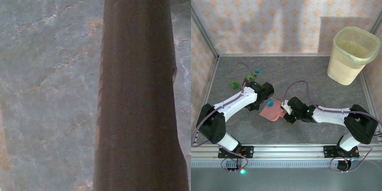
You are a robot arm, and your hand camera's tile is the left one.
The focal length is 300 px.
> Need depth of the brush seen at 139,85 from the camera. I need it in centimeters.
Around 7.2 cm.
